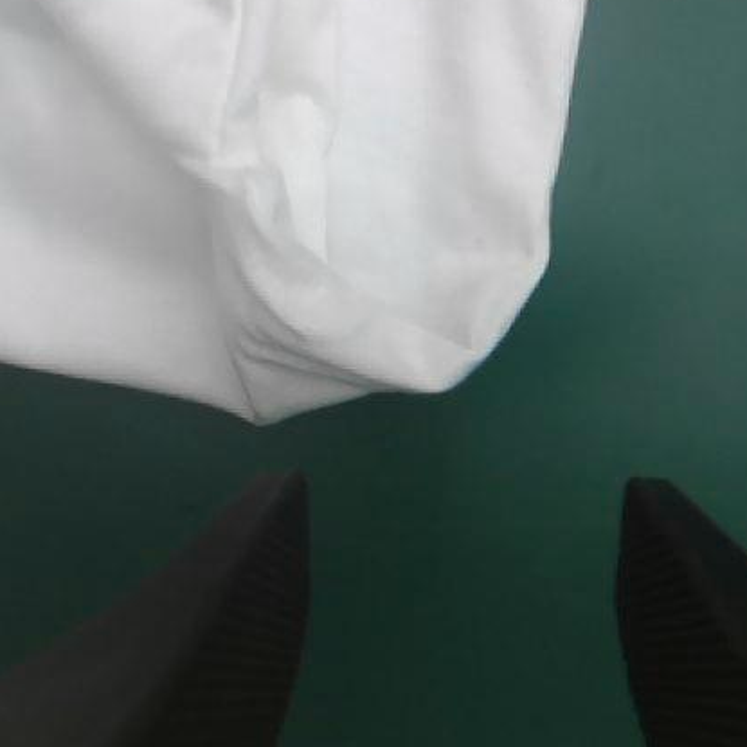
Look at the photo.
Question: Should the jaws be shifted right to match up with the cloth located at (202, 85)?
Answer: No

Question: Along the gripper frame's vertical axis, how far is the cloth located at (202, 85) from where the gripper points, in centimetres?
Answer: Go 5.4 cm up.

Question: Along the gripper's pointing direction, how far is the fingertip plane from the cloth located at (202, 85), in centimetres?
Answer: Something like 6.1 cm.

